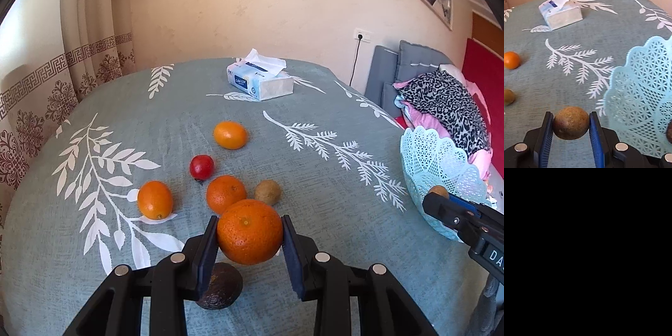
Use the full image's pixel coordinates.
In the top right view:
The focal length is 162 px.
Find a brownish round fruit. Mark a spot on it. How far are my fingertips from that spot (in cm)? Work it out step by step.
Where the fingertips would meet: pixel (570, 121), depth ≈ 12.9 cm
Brownish round fruit: pixel (570, 122), depth ≈ 11.0 cm
Forward = object depth - fingertip depth = 11.0 - 12.9 = -1.9 cm
Right of the fingertips ≈ 0.0 cm
Down from the fingertips ≈ -0.5 cm
Total distance = sqrt(forward^2 + right^2 + down^2) = sqrt((-1.9)^2 + 0.0^2 + (-0.5)^2) = 2.0 cm
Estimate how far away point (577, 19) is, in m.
0.408
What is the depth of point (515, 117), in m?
0.234
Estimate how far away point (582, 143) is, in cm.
18.0
